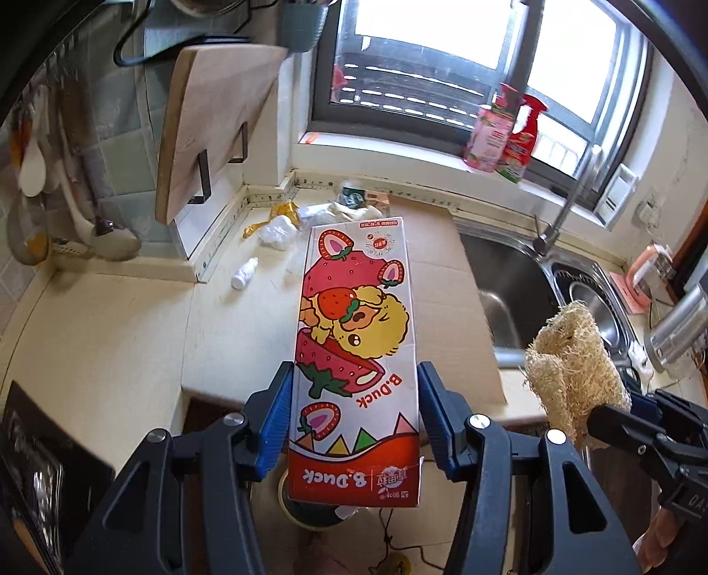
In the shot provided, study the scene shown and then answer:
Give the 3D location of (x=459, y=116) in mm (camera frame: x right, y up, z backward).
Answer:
(317, 539, -626)

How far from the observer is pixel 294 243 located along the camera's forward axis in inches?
19.73

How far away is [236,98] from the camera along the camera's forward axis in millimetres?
282

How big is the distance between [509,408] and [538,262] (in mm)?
467

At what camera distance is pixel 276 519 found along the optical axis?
71.3 cm

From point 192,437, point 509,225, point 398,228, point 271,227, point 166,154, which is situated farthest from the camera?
point 509,225

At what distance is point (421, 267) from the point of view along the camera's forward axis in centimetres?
48.8

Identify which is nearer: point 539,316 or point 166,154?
point 166,154

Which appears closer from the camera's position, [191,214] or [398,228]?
[398,228]

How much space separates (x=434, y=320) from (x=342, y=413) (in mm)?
345

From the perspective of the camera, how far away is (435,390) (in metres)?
0.089

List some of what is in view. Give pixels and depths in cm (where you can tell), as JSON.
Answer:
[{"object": "counter", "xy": [111, 345]}, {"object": "carton", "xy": [357, 349], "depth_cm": 10.5}, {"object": "window", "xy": [464, 67]}]

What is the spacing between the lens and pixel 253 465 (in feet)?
0.202

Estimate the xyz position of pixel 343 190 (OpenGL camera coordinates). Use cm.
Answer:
(-2.0, 23.4, -56.0)

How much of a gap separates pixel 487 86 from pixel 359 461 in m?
0.892

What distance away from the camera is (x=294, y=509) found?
0.643 metres

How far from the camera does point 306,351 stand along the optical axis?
10.8 centimetres

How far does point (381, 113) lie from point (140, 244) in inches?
26.44
